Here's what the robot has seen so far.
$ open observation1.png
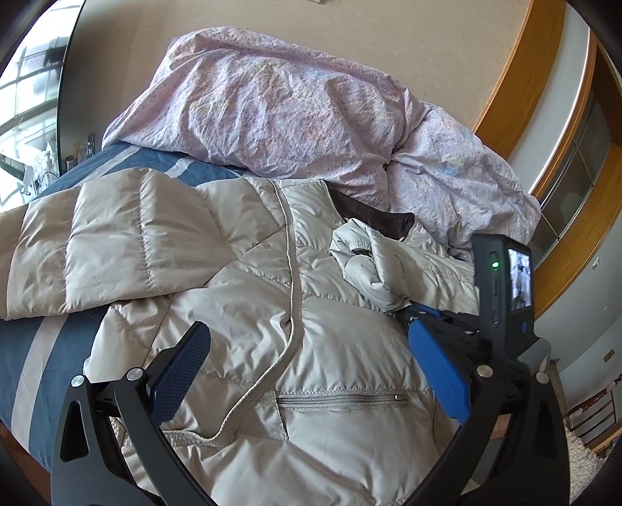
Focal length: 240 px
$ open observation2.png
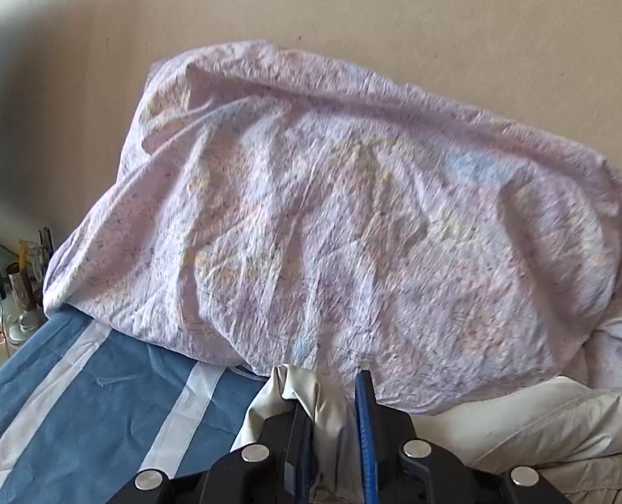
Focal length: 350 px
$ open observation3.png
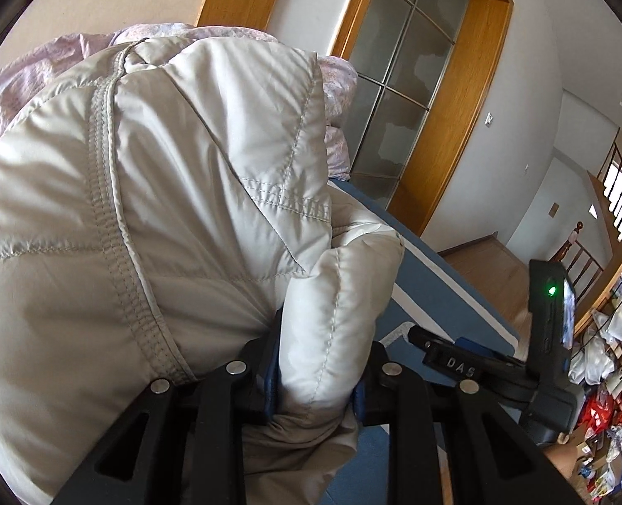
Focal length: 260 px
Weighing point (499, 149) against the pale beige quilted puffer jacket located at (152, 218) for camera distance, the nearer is the pale beige quilted puffer jacket located at (152, 218).
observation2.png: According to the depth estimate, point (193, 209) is 280 mm from the camera.
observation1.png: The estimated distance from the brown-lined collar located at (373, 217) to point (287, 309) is 269 mm.
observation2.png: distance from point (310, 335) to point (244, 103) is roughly 220 mm
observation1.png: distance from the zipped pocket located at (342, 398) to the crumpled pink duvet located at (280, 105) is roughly 432 mm
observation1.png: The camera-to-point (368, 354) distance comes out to 183 mm.
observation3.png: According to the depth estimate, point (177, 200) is 86 mm from the camera.
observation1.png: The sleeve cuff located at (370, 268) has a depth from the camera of 238 mm.
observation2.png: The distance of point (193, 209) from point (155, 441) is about 192 mm.
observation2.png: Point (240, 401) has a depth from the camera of 278 mm.
